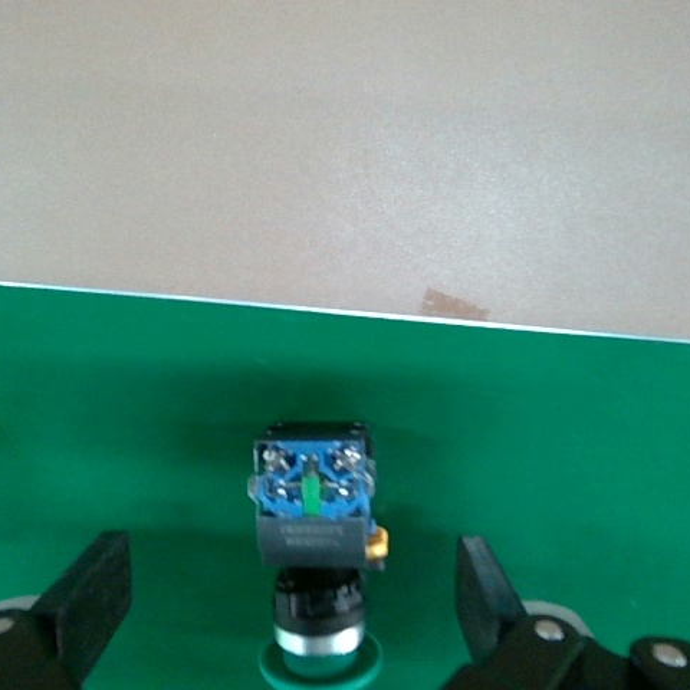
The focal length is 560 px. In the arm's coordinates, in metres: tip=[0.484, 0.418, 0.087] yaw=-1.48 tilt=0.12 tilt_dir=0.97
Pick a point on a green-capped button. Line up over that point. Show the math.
Green-capped button: pixel (314, 539)
Going straight down, the gripper lands at: (297, 549)
Gap right in the image ≈ 0.007 m
Gap up in the image ≈ 0.006 m
Image right, in the arm's axes = (cos(yaw), sin(yaw)) = (cos(-1.48), sin(-1.48)) = (0.091, -0.996)
Image up, in the arm's axes = (-sin(yaw), cos(yaw)) = (0.996, 0.091)
Move = gap right × image right + gap up × image up = 0.007 × (0.091, -0.996) + 0.006 × (0.996, 0.091) = (0.007, -0.006) m
Target = tip + move = (0.484, 0.418) + (0.007, -0.006) = (0.491, 0.412) m
Length of the move = √(0.007² + (-0.006)²) = 0.009 m
Lined up before the move (within 0.02 m)? 0.009 < 0.02, so yes
